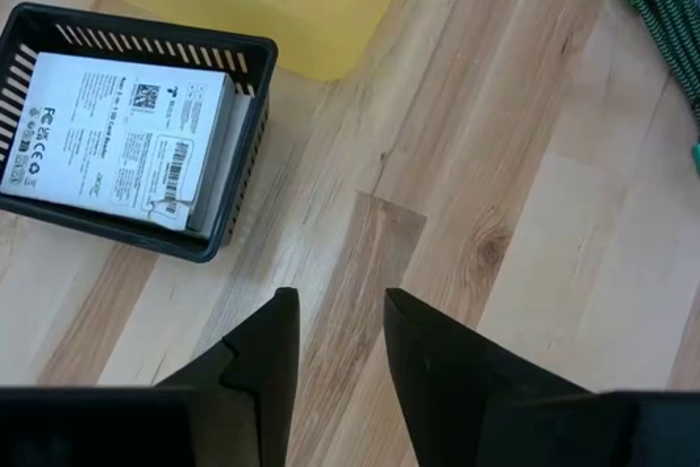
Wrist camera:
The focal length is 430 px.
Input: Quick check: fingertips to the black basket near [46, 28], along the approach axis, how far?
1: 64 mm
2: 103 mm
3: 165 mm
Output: 3
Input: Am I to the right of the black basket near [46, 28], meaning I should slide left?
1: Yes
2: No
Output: 1
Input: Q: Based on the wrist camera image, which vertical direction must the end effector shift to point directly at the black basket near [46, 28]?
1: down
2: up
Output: 2
